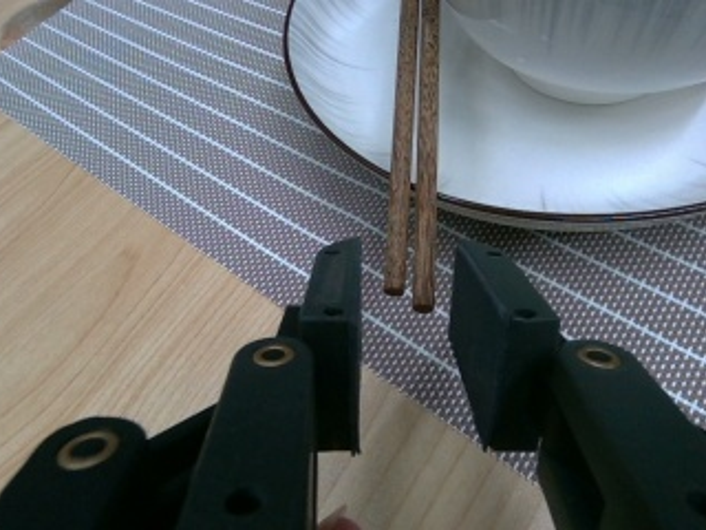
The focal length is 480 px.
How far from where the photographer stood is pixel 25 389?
15.0 cm

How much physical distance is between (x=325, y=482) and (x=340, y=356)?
0.202 feet

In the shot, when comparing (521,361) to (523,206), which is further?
(523,206)

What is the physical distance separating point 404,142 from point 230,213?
8.5cm

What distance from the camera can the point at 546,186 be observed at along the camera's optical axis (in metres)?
0.144

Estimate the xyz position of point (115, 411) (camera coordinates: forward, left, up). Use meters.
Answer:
(0.141, 0.069, -0.043)

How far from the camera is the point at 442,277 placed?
0.476 feet

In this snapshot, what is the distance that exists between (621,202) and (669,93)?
2.01 inches

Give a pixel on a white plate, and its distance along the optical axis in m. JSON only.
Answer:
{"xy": [579, 155], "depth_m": 0.147}

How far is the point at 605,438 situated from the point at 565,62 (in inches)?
3.93

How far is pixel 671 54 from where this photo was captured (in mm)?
108

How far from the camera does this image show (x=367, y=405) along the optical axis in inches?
5.12

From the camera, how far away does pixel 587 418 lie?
6.0 cm

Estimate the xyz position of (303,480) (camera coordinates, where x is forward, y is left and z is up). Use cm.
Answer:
(5.0, 0.5, -2.3)

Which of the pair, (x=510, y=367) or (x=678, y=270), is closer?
(x=510, y=367)

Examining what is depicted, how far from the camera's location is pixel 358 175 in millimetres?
169

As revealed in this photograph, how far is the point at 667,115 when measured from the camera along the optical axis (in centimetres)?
14.9

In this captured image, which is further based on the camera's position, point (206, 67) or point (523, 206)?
point (206, 67)
